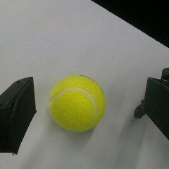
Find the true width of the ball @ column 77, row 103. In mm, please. Just about 61 mm.
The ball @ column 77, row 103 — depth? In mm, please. Roughly 155 mm.
